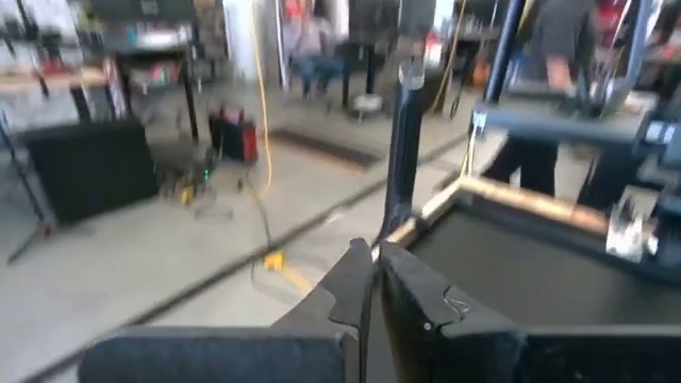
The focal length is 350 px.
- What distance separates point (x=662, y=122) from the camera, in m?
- 0.418 metres or so.
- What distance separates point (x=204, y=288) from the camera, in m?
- 1.751 metres or so.
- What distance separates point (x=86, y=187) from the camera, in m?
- 2.246 metres or so.
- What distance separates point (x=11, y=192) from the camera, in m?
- 2.535 metres or so.
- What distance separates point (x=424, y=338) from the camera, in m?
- 0.063 metres or so.
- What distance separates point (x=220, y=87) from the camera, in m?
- 4.439 metres or so.
